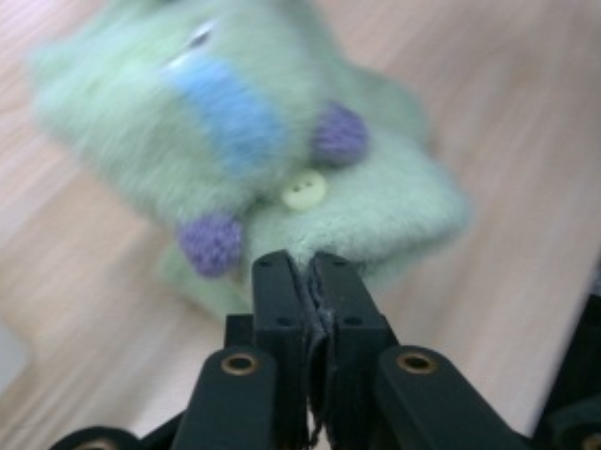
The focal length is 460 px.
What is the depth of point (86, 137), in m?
0.111
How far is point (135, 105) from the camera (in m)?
0.108
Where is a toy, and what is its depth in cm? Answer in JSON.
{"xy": [254, 139], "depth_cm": 11.1}
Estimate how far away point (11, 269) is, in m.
0.175
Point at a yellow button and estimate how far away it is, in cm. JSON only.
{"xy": [303, 193], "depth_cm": 10.7}
